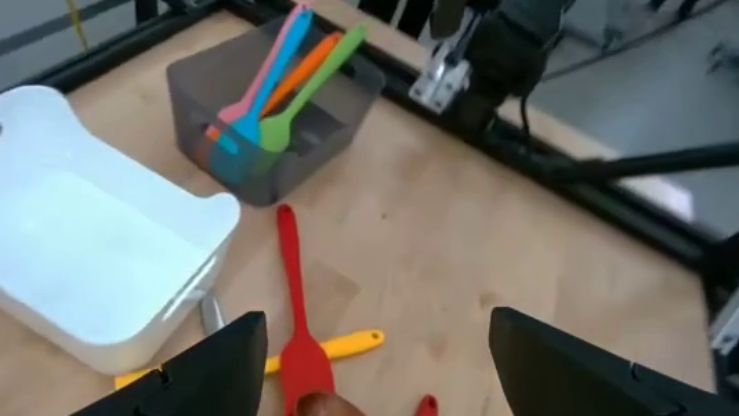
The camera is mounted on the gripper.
In this image, how far are the gripper's fingertips from the green spatula at (272,125)? No need to be exact.
37 centimetres

Sideways adjustment for the grey bin at (212,76)? No need to be exact.
left by 13 centimetres

Along the approach axis only, how far from the fingertips to the grey bin at (212,76)? No need to be exact.
38 centimetres

